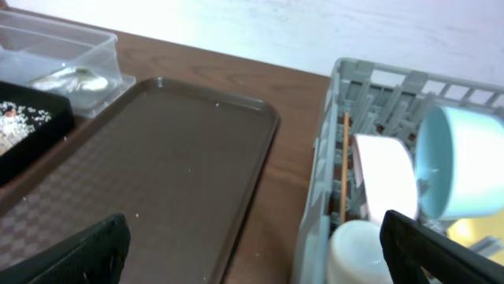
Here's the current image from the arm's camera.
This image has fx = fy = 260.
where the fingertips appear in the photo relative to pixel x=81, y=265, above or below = above
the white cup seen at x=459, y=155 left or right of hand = right
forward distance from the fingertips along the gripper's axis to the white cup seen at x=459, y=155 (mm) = 121
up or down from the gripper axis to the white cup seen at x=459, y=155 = down
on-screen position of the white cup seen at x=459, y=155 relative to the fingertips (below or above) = above
